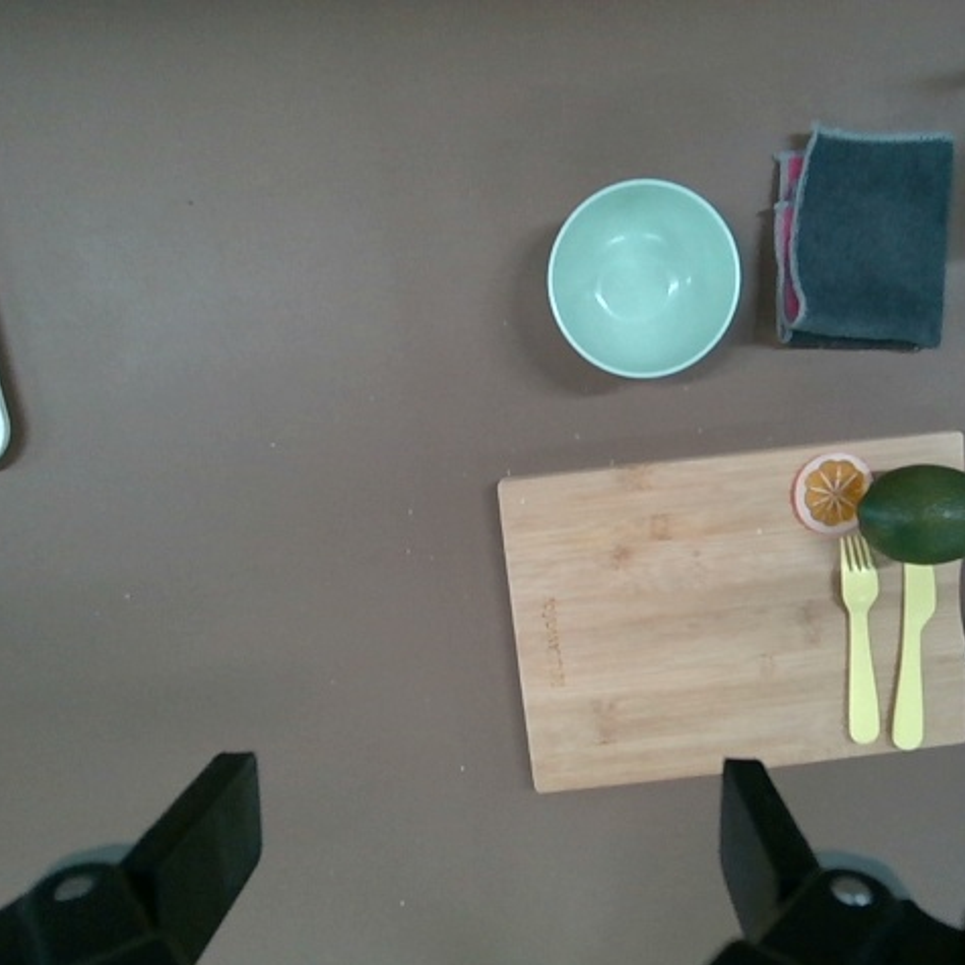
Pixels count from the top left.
Q1. How far forward, along the gripper's axis, is the orange slice at <831, 486> from the tips of the jaws?
Options: 0.385 m | 0.272 m
A1. 0.385 m

Q2. What advance is still needed to bring the fingertips level with the wooden cutting board at <681, 620>?
Options: 0.785 m | 3.113 m | 1.563 m | 0.394 m
A2. 0.394 m

Q3. Where's the wooden cutting board at <681, 620> relative to the claw, left or right?
Options: left | right
A3. right

Q4. Shift the hand to face the orange slice at <831, 486>: how much over and up or down?
Options: 0.211 m to the left, 0.018 m up | 0.211 m to the right, 0.018 m up
A4. 0.211 m to the right, 0.018 m up

